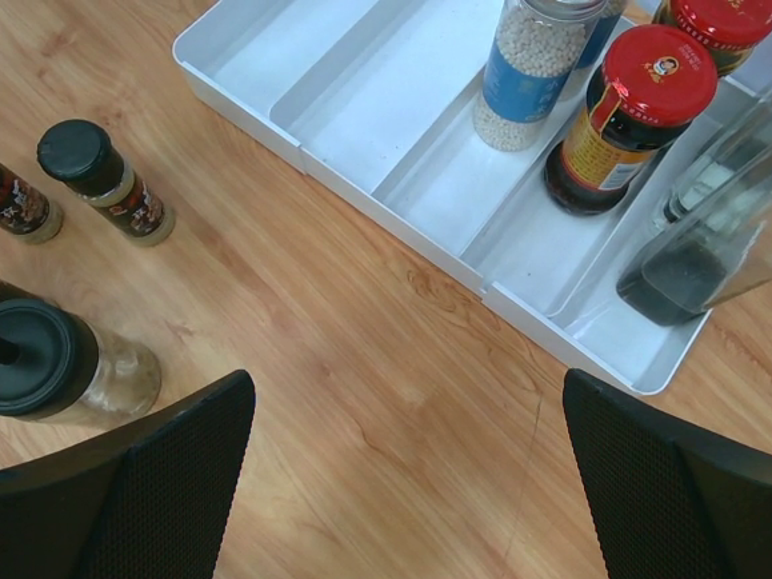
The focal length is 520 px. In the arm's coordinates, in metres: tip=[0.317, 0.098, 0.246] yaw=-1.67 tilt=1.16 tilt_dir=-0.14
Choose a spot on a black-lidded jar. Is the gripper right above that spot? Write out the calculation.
Black-lidded jar: at (76, 154)
Where the gripper would land: (386, 440)
Gap right in the image ≈ -0.185 m
Gap up in the image ≈ 0.154 m
Image right, in the arm's axes = (cos(yaw), sin(yaw)) = (cos(-1.67), sin(-1.67)) = (-0.099, -0.995)
Image up, in the arm's axes = (-sin(yaw), cos(yaw)) = (0.995, -0.099)
Move = gap right · image right + gap up · image up = -0.185 · (-0.099, -0.995) + 0.154 · (0.995, -0.099) = (0.172, 0.169) m
Target = tip + move = (0.317, 0.098) + (0.172, 0.169) = (0.489, 0.267) m
Length of the move = √(0.172² + 0.169²) = 0.241 m
Lined up (within 0.02 m)? 0.241 ≥ 0.02, so no
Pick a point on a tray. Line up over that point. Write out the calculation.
Tray: at (358, 90)
Where the gripper would land: (386, 440)
Gap right in the image ≈ -0.028 m
Gap up in the image ≈ 0.288 m
Image right, in the arm's axes = (cos(yaw), sin(yaw)) = (cos(-1.67), sin(-1.67)) = (-0.099, -0.995)
Image up, in the arm's axes = (-sin(yaw), cos(yaw)) = (0.995, -0.099)
Move = gap right · image right + gap up · image up = -0.028 · (-0.099, -0.995) + 0.288 · (0.995, -0.099) = (0.289, -0.001) m
Target = tip + move = (0.317, 0.098) + (0.289, -0.001) = (0.606, 0.097) m
Length of the move = √(0.289² + (-0.001)²) = 0.289 m
Lined up to begin with (within 0.02 m)? 0.289 ≥ 0.02, so no
